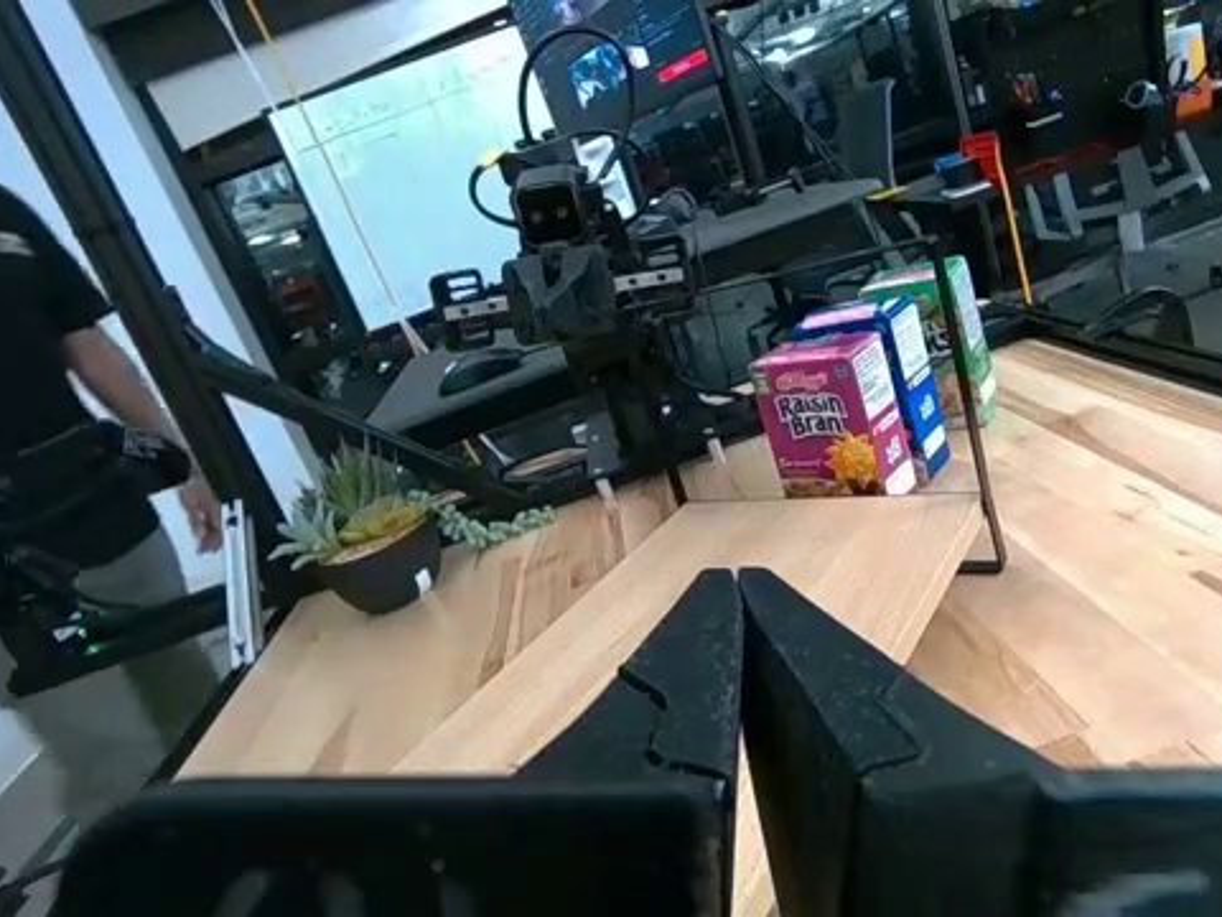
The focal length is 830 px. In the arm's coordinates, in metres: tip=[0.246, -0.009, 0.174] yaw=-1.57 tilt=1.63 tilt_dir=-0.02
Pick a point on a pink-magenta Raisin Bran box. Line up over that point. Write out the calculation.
Pink-magenta Raisin Bran box: at (828, 403)
Where the gripper would land: below the image
Gap right in the image ≈ 0.061 m
Gap up in the image ≈ 0.387 m
Image right, in the arm's axes = (cos(yaw), sin(yaw)) = (cos(-1.57), sin(-1.57)) = (0.001, -1.000)
Image up, in the arm's axes = (-sin(yaw), cos(yaw)) = (1.000, 0.001)
Move = gap right × image right + gap up × image up = 0.061 × (0.001, -1.000) + 0.387 × (1.000, 0.001) = (0.387, -0.061) m
Goal = tip + move = (0.246, -0.009) + (0.387, -0.061) = (0.633, -0.070) m
Length of the move = √(0.387² + (-0.061)²) = 0.392 m
Already lined up (within 0.02 m)? 0.392 ≥ 0.02, so no
